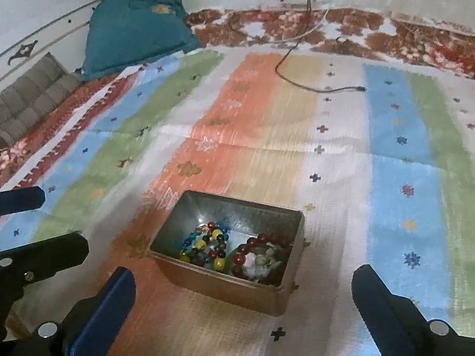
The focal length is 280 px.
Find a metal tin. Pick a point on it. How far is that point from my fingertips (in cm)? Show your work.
Where the fingertips would meet: pixel (250, 273), depth ≈ 12.9 cm
Metal tin: pixel (194, 208), depth ≈ 33.7 cm
Ahead = object depth − fingertip depth = 33.7 − 12.9 = 20.8 cm
Right of the fingertips ≈ -6.6 cm
Down from the fingertips ≈ -2.1 cm
Total distance = √(ahead² + right² + down²) = √(20.8² + (-6.6)² + (-2.1)²) = 21.9 cm
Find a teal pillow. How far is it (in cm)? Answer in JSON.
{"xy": [132, 28], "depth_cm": 80.1}
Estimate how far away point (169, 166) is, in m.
0.441
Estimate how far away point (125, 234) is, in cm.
35.4
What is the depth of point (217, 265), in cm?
30.9
